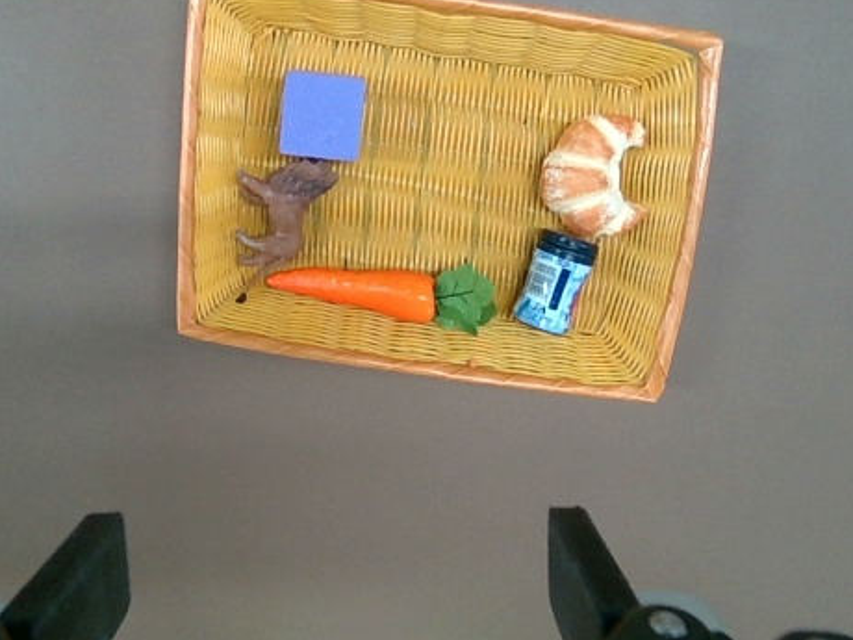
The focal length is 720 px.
Question: What move in the gripper's own frame would carry the fingertips to the purple cube in cm?
Answer: 3.6 cm to the left, 13.1 cm up, 38.2 cm forward

